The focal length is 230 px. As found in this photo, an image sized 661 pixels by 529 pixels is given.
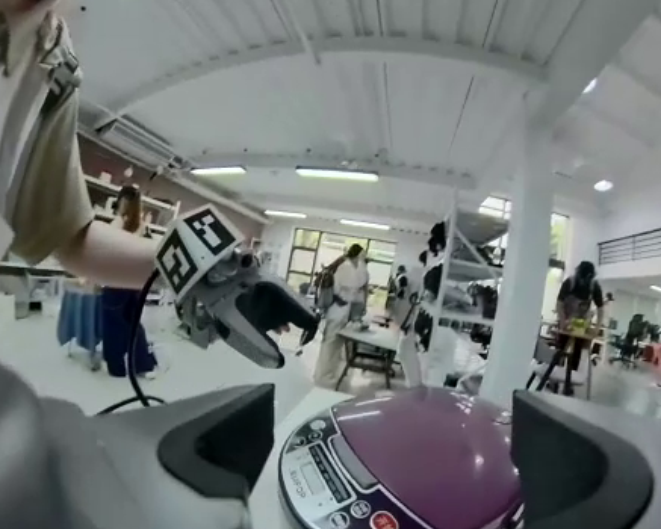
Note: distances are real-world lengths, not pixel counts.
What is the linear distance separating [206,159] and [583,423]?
512.5cm

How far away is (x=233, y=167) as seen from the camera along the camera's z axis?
11.553ft

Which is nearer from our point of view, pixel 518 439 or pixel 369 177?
pixel 518 439

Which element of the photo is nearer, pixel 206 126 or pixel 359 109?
pixel 359 109

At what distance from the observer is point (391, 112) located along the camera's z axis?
2.02 m

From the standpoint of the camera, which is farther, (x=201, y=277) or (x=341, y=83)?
(x=341, y=83)

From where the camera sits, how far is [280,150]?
345.0cm

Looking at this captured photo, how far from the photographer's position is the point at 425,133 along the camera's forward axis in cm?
215.4

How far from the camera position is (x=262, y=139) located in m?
3.22

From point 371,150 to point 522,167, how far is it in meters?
2.01

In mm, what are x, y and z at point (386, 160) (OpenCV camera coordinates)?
(724, -1465, 2981)

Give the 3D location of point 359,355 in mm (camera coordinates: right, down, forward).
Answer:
(296, 1045, 2467)

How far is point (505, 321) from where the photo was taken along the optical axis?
112.2 cm

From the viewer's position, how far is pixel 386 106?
6.421ft

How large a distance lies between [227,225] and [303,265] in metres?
5.24

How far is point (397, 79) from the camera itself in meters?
1.58

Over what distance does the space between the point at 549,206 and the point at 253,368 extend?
10.592ft

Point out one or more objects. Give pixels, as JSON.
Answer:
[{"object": "cooker", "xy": [410, 467]}]
